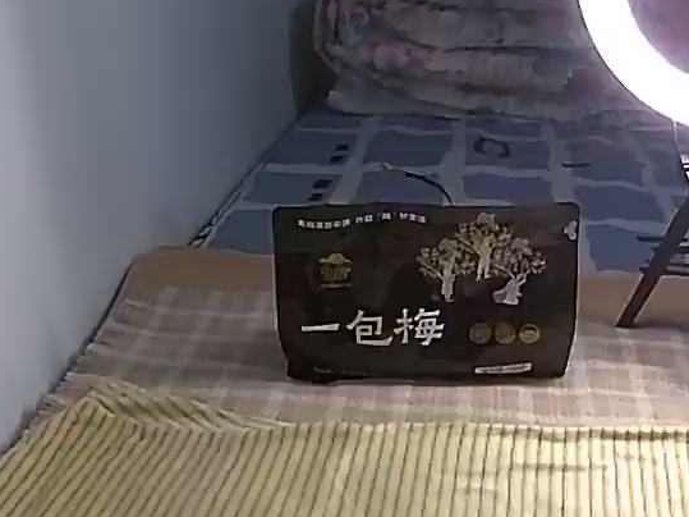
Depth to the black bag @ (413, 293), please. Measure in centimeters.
62.2 cm.
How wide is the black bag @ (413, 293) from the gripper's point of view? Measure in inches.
5.6 in.
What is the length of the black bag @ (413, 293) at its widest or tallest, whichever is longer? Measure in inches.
9.4 in.
